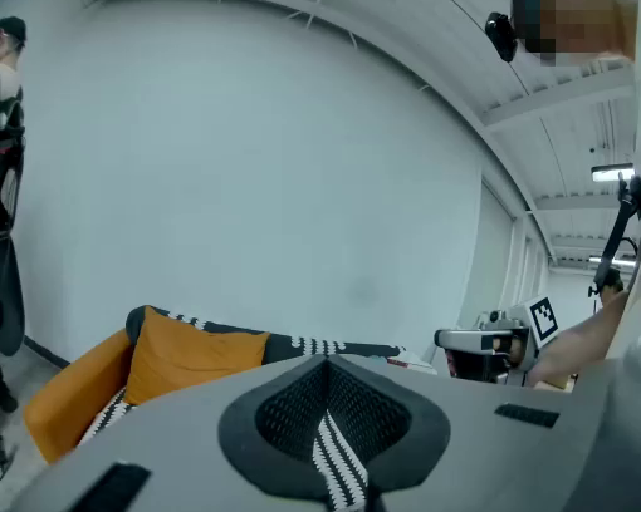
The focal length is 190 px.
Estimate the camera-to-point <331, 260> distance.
98.1 cm
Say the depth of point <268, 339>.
78.8 cm
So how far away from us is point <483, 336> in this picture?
19.3 cm
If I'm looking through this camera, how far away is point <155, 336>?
51.9 cm
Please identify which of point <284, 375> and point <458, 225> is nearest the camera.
point <284, 375>
